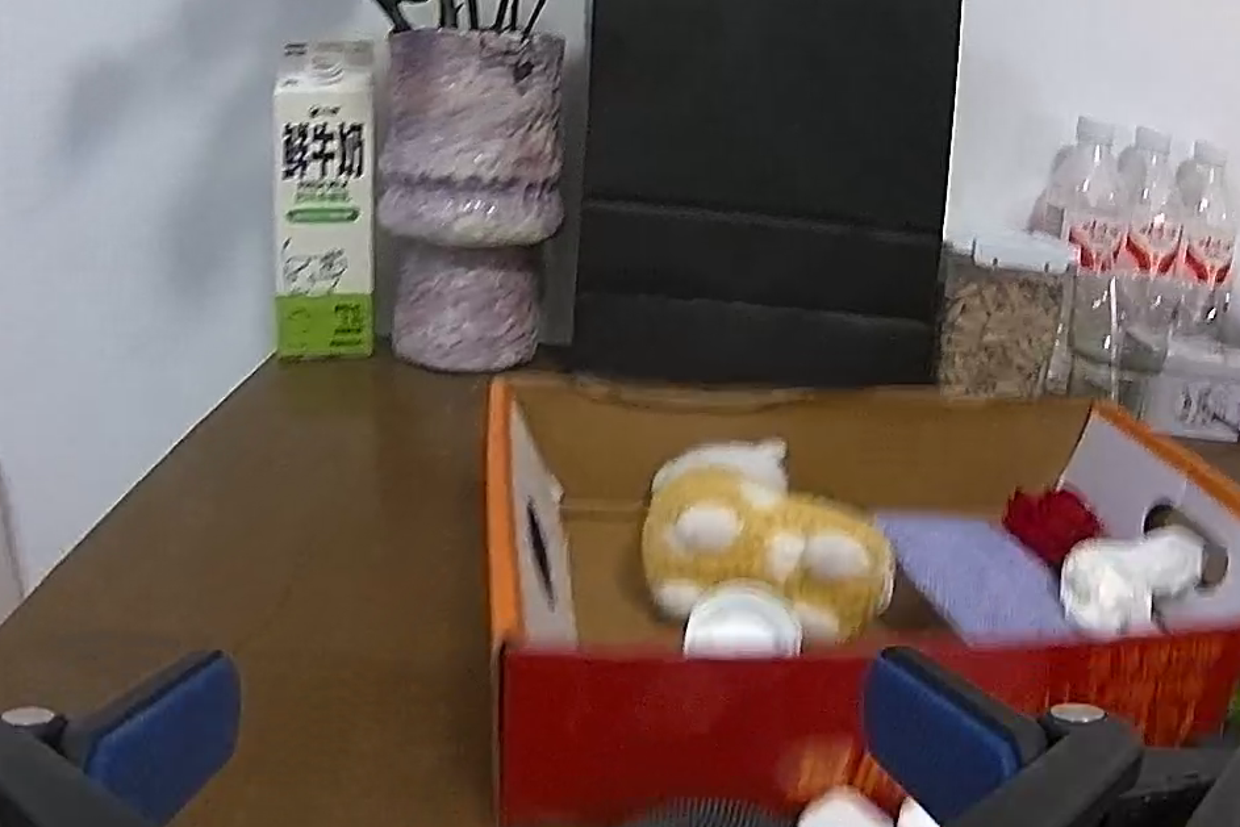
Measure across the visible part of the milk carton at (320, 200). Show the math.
Physical span ~ 7.3 cm
Edges: (273, 200), (373, 200)
Span in the image = 373 - 273 = 100 px
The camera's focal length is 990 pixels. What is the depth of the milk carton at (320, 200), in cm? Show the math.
Distance from the camera = focal length * physical span / span in the image = 990 * 7.3 / 100 = 72.3 cm
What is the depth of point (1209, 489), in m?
0.383
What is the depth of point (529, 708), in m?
0.259
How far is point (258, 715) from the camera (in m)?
0.328
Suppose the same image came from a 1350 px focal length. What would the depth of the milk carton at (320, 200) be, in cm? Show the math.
Distance from the camera = focal length * physical span / span in the image = 1350 * 7.3 / 100 = 98.5 cm
